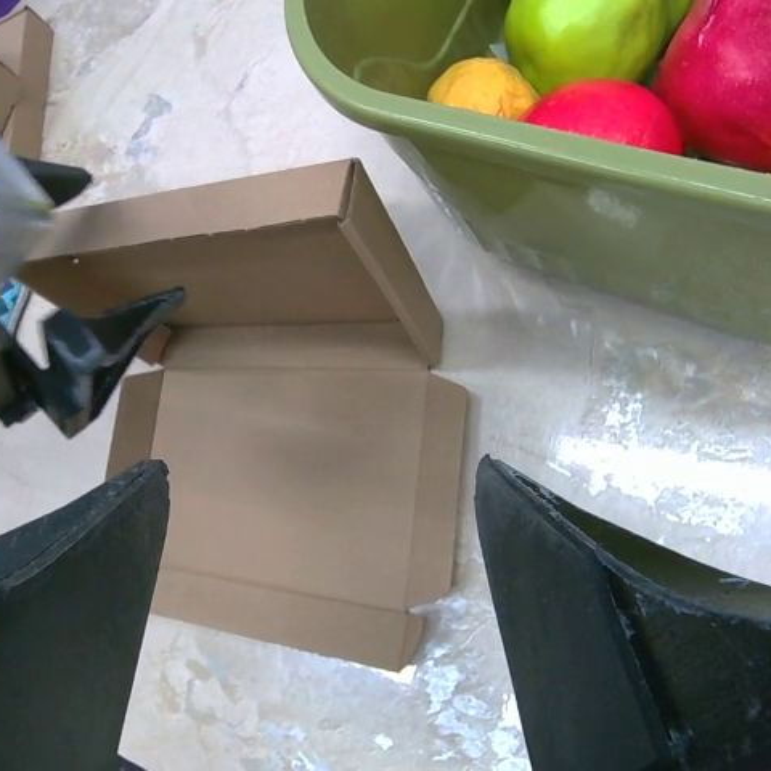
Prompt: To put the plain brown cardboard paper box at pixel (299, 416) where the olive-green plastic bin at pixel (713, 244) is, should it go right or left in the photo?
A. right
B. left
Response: A

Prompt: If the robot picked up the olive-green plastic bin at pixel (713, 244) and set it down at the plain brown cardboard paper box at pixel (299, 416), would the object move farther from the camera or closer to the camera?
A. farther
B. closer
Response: A

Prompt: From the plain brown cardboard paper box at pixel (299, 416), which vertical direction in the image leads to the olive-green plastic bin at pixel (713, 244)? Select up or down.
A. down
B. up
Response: B

